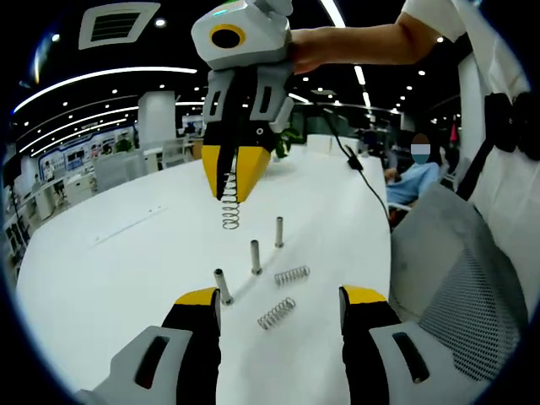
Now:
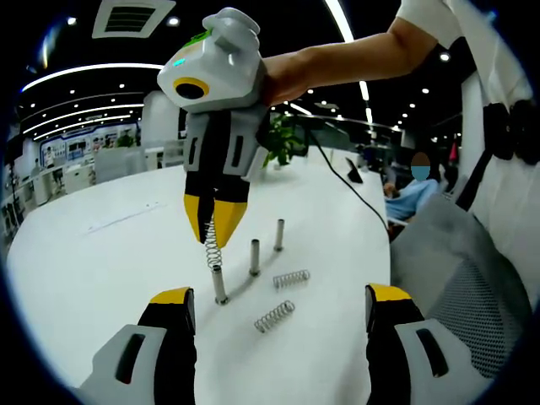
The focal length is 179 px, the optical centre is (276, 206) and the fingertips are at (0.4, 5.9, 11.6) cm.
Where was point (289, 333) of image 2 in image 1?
[291, 330]
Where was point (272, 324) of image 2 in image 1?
[275, 321]
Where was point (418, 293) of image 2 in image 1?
[417, 286]
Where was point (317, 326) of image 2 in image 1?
[317, 323]
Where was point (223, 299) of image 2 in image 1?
[228, 299]
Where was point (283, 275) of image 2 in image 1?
[284, 272]
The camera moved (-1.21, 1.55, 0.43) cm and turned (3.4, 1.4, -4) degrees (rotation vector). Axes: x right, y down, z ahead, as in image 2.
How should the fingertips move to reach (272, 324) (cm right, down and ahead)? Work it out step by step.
Same point in image 1: (275, 321)
Lens distortion: too large to triangulate
Estimated depth ≈ 17.6 cm
Right of the camera ≈ -0.4 cm
Down from the camera ≈ 13.8 cm
From the fingertips = (right, down, depth) − fingertips = (-0.4, 13.8, 17.6) − (0.4, 5.9, 11.6) = (-0.8, 7.9, 6.0) cm
Would closing now pinch that exact spot? no
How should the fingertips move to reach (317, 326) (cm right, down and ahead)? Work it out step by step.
Same point in image 1: (317, 323)
Lens distortion: too large to triangulate
Estimated depth ≈ 17.3 cm
Right of the camera ≈ 4.9 cm
Down from the camera ≈ 14.3 cm
From the fingertips = (right, down, depth) − fingertips = (4.9, 14.3, 17.3) − (0.4, 5.9, 11.6) = (4.5, 8.4, 5.7) cm
Would closing now pinch that exact spot? no
